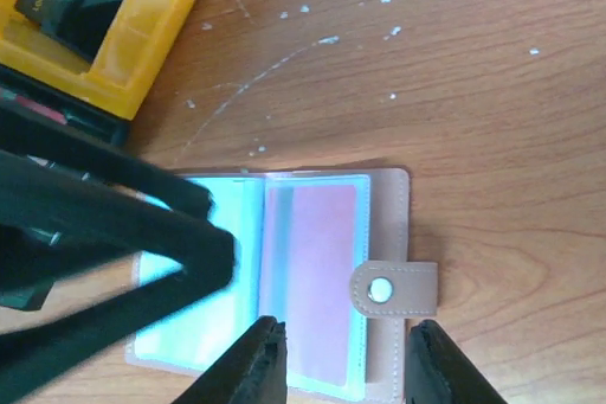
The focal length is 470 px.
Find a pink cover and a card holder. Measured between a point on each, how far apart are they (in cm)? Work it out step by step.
Pink cover: at (303, 277), depth ≈ 21.3 cm
Card holder: at (324, 241), depth ≈ 20.9 cm
Offset across the image ≈ 2.0 cm
Depth offset = 21.3 - 20.9 = 0.4 cm
Distance = √(offset across the image² + depth offset²) = √(2.0² + 0.4²) = 2.0 cm
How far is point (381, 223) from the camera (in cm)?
20.8
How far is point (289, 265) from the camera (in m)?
0.22
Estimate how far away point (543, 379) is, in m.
0.18
